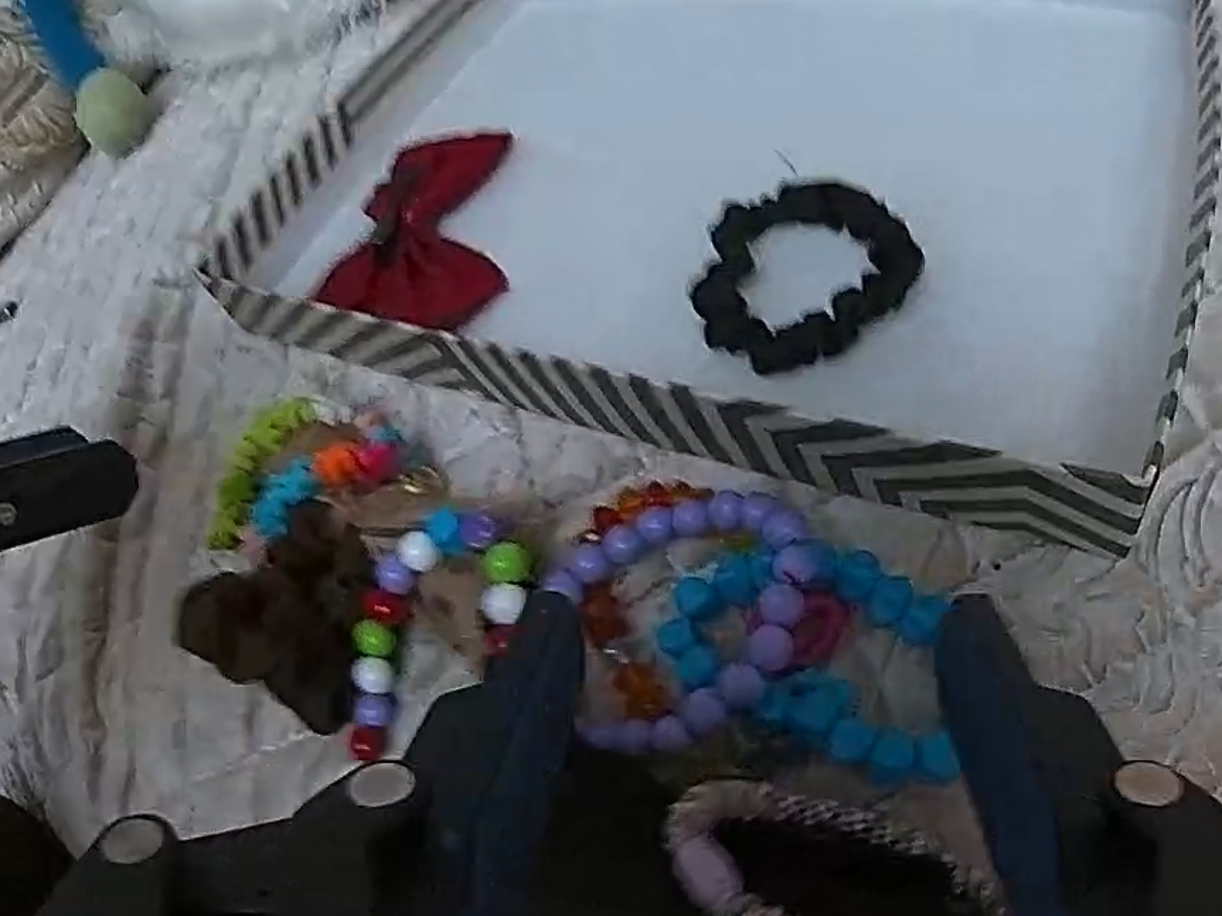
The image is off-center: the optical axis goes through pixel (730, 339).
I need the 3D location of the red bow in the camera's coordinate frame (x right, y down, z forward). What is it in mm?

(-112, -40, 277)

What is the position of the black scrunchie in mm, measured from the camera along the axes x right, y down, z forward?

(20, -56, 253)

